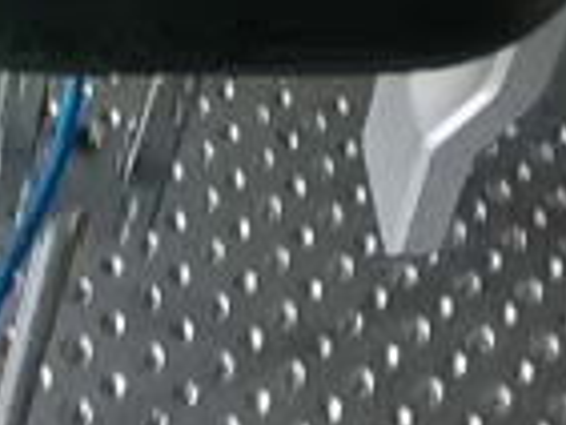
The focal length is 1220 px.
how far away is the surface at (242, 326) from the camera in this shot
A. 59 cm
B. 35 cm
B
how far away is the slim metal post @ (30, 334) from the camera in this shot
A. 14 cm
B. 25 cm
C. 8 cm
B
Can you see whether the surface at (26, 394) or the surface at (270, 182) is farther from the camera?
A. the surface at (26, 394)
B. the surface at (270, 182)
B
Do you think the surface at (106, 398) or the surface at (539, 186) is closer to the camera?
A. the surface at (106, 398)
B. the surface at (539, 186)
A
